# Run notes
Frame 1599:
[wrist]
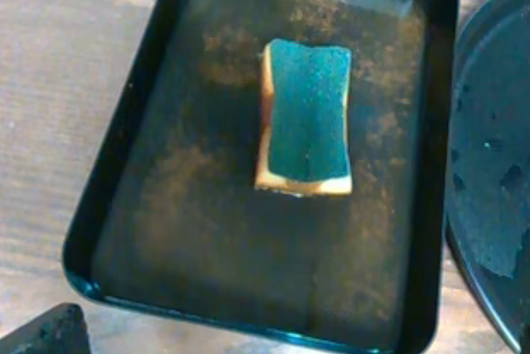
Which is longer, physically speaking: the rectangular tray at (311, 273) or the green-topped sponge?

rectangular tray

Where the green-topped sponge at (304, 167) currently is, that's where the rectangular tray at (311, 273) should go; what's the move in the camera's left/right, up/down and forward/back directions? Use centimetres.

left by 0.4, then up by 5.9, then back by 0.3

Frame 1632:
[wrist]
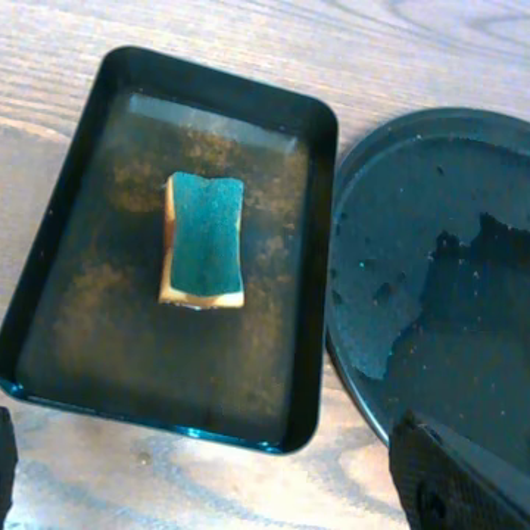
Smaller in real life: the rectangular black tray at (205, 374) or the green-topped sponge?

green-topped sponge

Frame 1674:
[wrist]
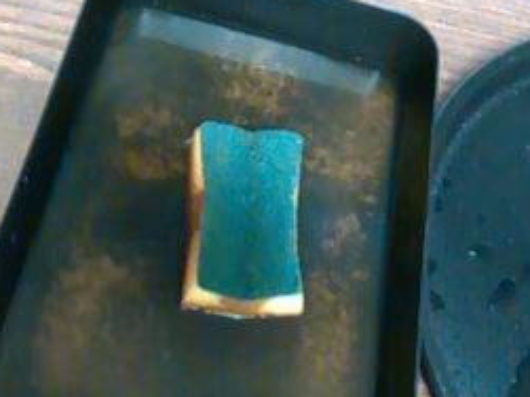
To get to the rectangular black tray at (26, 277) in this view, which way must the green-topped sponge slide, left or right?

left

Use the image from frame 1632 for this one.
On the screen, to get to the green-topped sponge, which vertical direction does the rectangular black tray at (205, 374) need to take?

up

